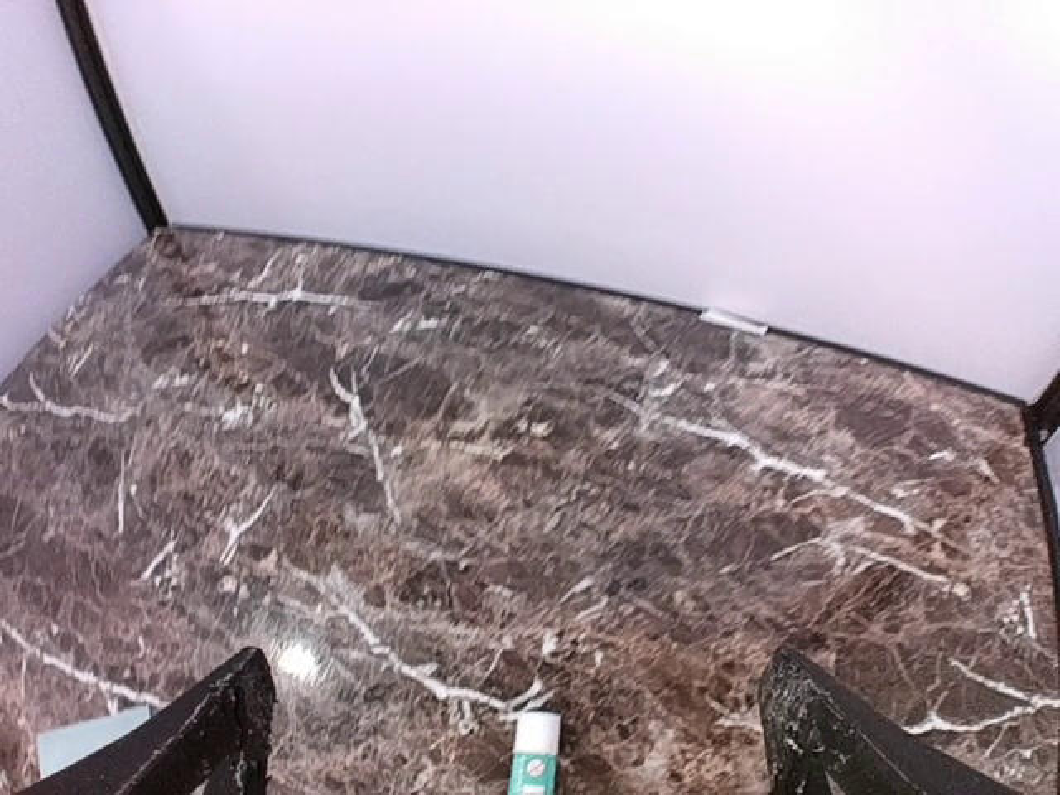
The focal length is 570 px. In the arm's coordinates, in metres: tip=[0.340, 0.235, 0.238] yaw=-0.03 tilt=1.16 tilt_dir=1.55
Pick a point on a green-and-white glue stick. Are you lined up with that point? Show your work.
Green-and-white glue stick: pixel (535, 766)
Where the gripper would land if lowered straight down: (527, 765)
Error right in the picture ≈ 0.004 m
Error up in the picture ≈ 0.000 m
Picture right, in the arm's axes = (cos(yaw), sin(yaw)) = (cos(-0.03), sin(-0.03)) = (1.000, -0.030)
Picture up, in the arm's axes = (-sin(yaw), cos(yaw)) = (0.030, 1.000)
Move = error right · picture right + error up · picture up = 0.004 · (1.000, -0.030) + 0.000 · (0.030, 1.000) = (0.004, 0.000) m
Goal = tip + move = (0.340, 0.235) + (0.004, 0.000) = (0.344, 0.235) m
Distance to move = √(0.004² + 0.000²) = 0.004 m
Lined up (within 0.02 m)? 0.004 < 0.02, so yes
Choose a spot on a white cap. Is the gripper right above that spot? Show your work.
White cap: pixel (535, 727)
Where the gripper would land if lowered straight down: (527, 765)
Error right in the picture ≈ 0.004 m
Error up in the picture ≈ 0.021 m
Picture right, in the arm's axes = (cos(yaw), sin(yaw)) = (cos(-0.03), sin(-0.03)) = (1.000, -0.030)
Picture up, in the arm's axes = (-sin(yaw), cos(yaw)) = (0.030, 1.000)
Move = error right · picture right + error up · picture up = 0.004 · (1.000, -0.030) + 0.021 · (0.030, 1.000) = (0.005, 0.021) m
Goal = tip + move = (0.340, 0.235) + (0.005, 0.021) = (0.345, 0.256) m
Distance to move = √(0.005² + 0.021²) = 0.022 m
Lined up (within 0.02 m)? 0.022 ≥ 0.02, so no
